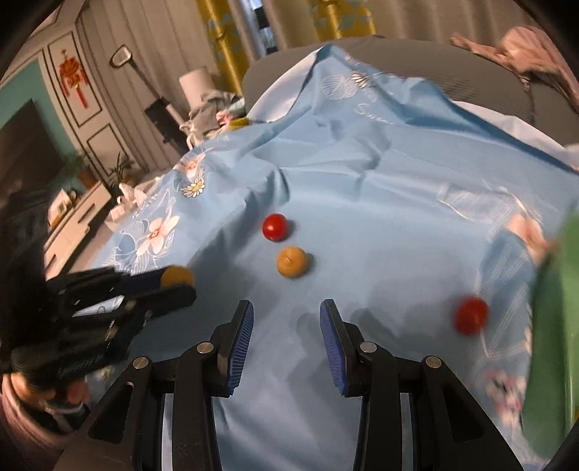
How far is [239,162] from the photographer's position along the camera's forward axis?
0.34 m

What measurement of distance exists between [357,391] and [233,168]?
358mm

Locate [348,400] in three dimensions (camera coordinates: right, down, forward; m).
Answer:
(0.039, 0.098, 0.117)

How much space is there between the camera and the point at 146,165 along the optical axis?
72.29 inches

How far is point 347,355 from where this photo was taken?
73 millimetres

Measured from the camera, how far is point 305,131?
0.39 metres

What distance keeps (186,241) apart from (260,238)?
104 mm

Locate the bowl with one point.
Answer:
(554, 326)

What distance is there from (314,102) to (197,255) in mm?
394

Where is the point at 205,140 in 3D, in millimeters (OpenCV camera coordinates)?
(-256, -332, 591)

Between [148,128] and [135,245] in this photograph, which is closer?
[135,245]

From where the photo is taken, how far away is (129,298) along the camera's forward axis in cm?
11.4

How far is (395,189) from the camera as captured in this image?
200 millimetres

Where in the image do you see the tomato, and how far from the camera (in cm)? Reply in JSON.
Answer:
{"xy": [275, 227], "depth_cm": 21.7}

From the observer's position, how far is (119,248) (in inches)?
11.98

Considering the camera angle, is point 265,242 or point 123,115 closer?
point 265,242

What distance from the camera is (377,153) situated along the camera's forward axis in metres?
0.27

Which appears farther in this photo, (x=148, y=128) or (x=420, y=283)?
(x=148, y=128)

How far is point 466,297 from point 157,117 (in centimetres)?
145.1

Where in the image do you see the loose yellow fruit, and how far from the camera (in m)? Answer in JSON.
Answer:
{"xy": [291, 262], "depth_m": 0.181}
